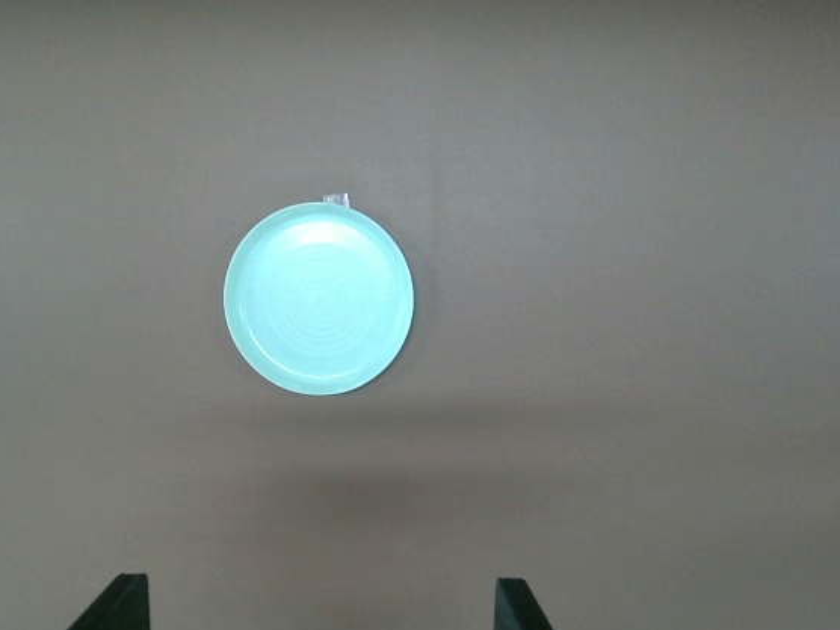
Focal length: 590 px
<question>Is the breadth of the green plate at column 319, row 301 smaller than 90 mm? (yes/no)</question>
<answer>No</answer>
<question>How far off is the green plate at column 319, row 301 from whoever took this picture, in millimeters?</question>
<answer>582</answer>
